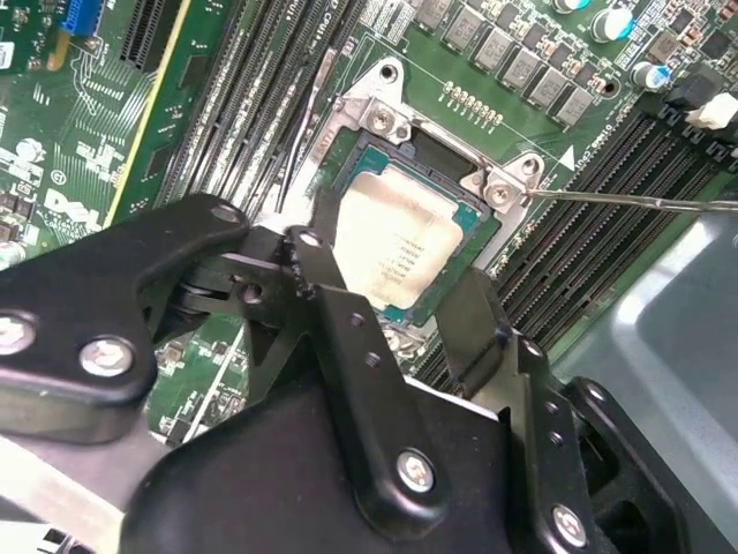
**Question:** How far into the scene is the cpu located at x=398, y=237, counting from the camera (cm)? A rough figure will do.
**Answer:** about 16cm

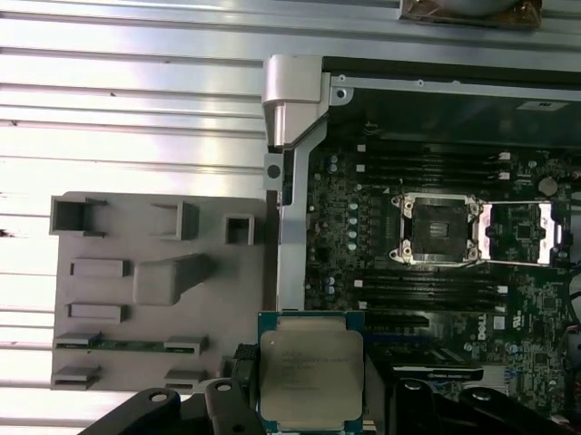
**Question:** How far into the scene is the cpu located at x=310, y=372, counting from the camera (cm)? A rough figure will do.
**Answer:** about 14cm

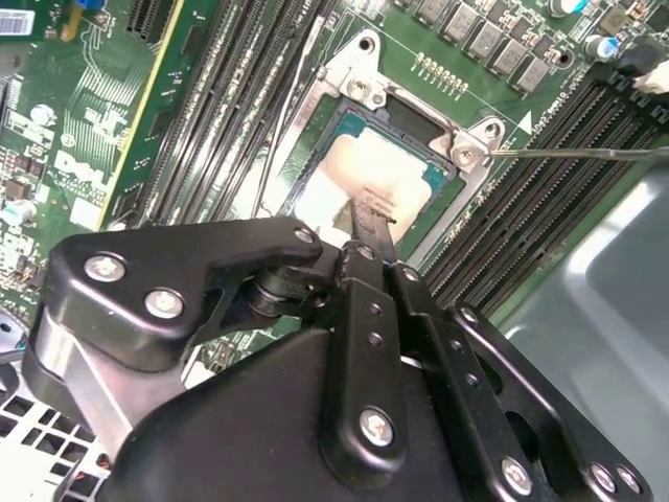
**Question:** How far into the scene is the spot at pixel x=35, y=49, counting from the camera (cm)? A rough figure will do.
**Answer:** about 15cm

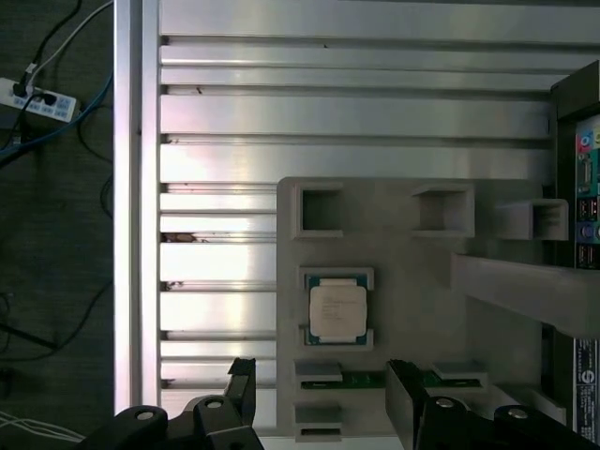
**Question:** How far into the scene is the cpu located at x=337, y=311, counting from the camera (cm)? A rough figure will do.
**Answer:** about 28cm

